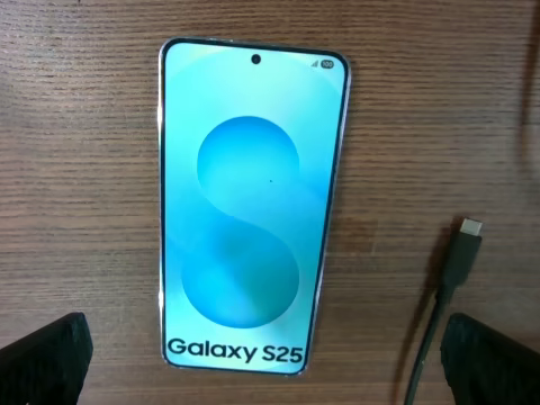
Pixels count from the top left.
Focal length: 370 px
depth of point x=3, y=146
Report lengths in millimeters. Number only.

150

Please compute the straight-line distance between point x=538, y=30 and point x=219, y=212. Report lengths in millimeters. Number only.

146

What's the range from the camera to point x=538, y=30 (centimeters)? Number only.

14.2

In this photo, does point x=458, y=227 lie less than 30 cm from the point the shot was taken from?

yes

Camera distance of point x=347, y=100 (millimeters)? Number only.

139

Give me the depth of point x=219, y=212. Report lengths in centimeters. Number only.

15.1

